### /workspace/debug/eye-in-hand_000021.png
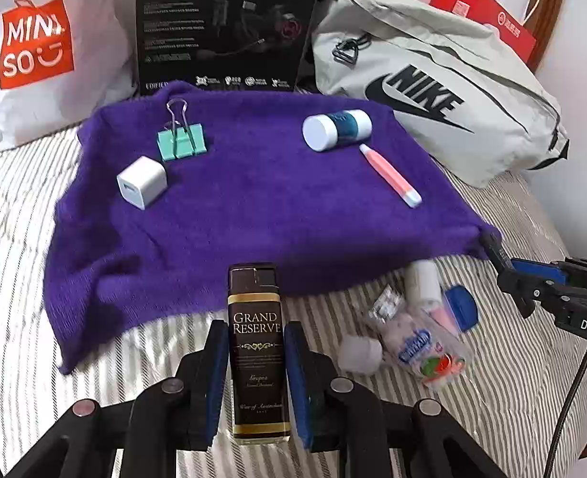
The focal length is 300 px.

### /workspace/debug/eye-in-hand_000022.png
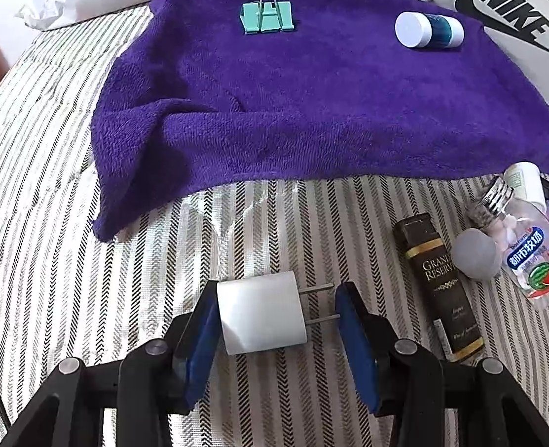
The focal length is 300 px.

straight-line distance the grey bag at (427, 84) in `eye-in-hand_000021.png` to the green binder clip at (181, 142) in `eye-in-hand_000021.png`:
29.1 centimeters.
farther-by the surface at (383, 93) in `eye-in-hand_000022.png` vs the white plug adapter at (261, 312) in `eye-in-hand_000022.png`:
9.0 centimeters.
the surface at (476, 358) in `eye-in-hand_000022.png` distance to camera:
11.6 centimeters.
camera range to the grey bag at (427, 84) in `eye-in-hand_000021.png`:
29.8 centimeters.
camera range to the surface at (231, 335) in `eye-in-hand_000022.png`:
10.0 centimeters.
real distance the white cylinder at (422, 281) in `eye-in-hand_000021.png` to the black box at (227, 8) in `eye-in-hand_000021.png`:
33.7 centimeters.
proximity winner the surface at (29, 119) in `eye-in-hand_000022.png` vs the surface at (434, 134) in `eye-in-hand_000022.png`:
The surface at (434, 134) in `eye-in-hand_000022.png`.
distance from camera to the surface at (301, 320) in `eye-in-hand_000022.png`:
10.2 centimeters.
